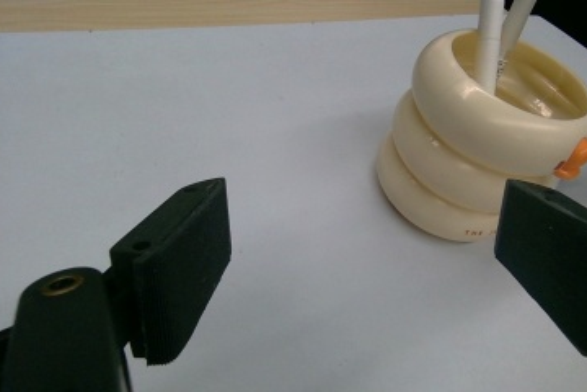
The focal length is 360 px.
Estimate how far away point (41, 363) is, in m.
0.05
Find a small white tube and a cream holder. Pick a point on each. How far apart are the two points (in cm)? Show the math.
Small white tube: at (491, 40), depth ~ 19.9 cm
Cream holder: at (472, 139), depth ~ 17.1 cm
Offset across the image ~ 6.5 cm
Depth offset = 19.9 - 17.1 = 2.8 cm
Total distance = sqrt(offset across the image**2 + depth offset**2) = sqrt(6.5**2 + 2.8**2) = 7.1 cm
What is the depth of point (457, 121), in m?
0.17
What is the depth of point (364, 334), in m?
0.18
